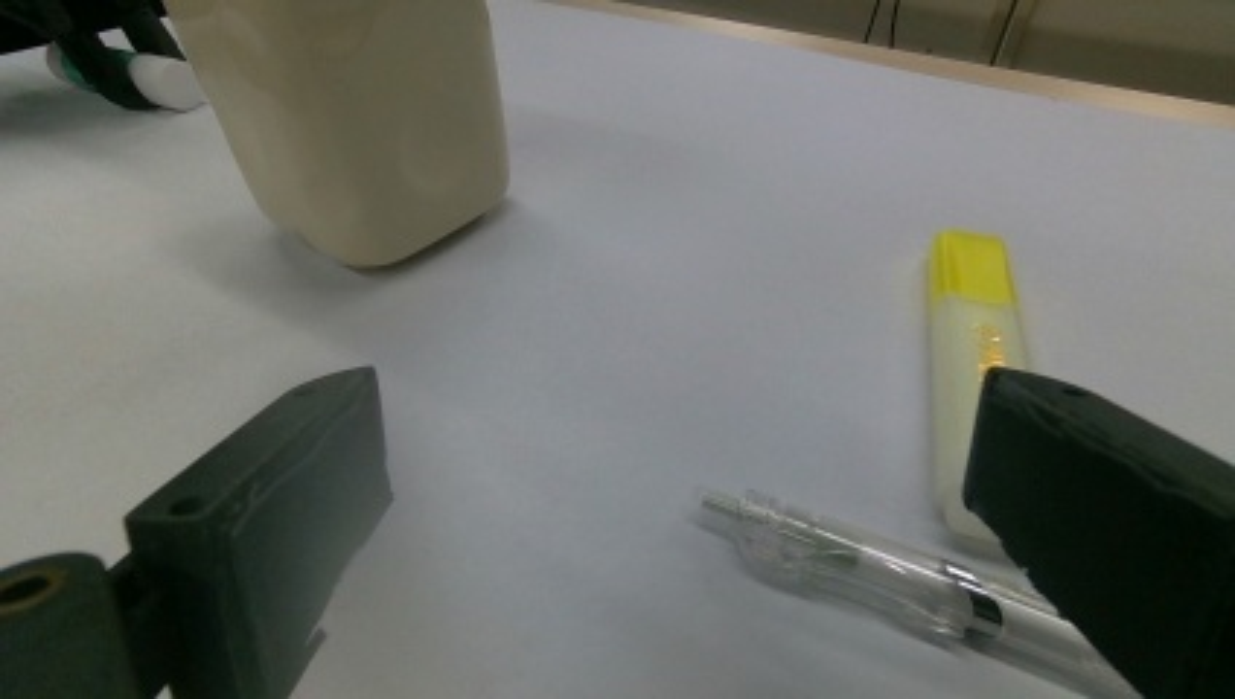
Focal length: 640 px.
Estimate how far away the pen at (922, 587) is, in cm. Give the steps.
Physical span ~ 1.6 cm
Edges: (908, 628), (933, 557)
Span in pixels = sqrt((933 - 908)**2 + (628 - 557)**2) = 75 px
Distance from the camera = focal length * physical span / span in pixels = 640 * 1.6 / 75 = 13.7 cm
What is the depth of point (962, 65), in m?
0.429
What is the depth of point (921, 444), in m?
0.166
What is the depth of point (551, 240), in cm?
24.3
